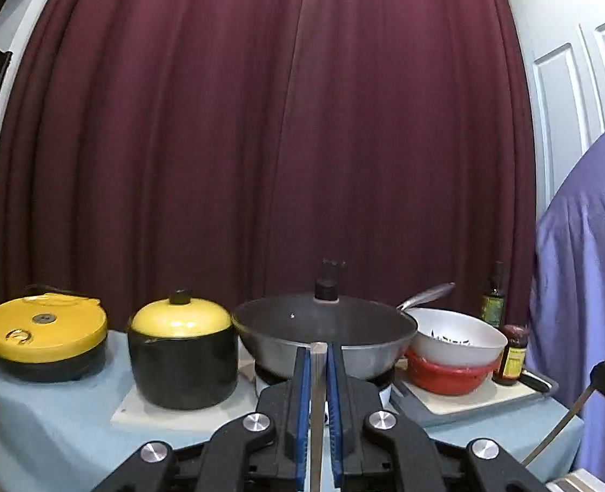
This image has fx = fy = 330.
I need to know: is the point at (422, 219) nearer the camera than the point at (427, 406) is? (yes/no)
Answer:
No
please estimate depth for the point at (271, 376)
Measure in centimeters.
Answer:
The depth is 50.9 cm.
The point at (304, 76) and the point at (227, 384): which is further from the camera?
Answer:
The point at (304, 76) is deeper.
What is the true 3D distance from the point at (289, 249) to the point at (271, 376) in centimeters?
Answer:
43.7 cm
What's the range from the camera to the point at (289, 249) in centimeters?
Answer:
Estimated at 89.6 cm.
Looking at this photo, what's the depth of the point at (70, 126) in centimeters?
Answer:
Estimated at 78.7 cm.
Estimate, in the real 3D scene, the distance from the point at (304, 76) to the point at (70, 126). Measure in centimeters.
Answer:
Straight line: 72.3 cm.
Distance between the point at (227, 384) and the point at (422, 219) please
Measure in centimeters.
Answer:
71.1 cm
